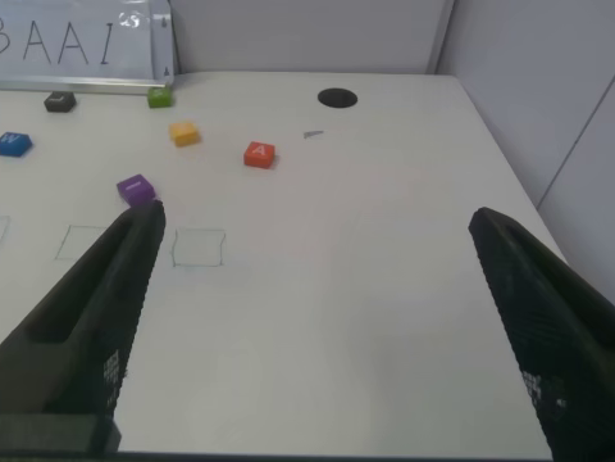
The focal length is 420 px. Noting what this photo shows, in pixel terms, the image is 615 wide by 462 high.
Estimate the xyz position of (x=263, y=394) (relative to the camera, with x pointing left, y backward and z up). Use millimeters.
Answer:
(33, -308, -122)

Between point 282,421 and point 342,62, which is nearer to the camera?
point 282,421

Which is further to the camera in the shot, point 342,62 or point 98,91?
point 342,62

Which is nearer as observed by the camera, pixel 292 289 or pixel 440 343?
pixel 440 343

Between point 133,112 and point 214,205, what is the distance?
235 millimetres

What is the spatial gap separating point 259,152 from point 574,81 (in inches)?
13.47

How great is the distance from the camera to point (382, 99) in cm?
62.7

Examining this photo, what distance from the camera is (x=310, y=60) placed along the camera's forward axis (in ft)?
2.193

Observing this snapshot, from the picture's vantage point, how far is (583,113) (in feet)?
1.420

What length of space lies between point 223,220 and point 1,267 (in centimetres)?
21.3

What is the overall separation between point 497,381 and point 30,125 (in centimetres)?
61.7

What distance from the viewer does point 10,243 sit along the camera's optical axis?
39.3cm

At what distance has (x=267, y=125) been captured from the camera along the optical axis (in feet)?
1.851

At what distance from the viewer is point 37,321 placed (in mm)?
79

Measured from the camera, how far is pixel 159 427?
0.286 metres

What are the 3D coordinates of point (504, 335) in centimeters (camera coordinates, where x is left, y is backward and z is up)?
(-16.4, -35.5, -8.7)

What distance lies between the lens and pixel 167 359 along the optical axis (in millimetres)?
322

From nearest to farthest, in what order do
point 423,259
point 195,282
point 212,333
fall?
point 212,333 → point 195,282 → point 423,259

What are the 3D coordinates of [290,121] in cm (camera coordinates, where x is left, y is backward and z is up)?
(2.4, -57.2, 15.0)

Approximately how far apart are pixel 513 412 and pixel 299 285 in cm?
19.2

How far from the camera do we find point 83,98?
1.934ft

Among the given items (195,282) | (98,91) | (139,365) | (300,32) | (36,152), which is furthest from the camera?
(300,32)

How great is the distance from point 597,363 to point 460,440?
0.251 meters
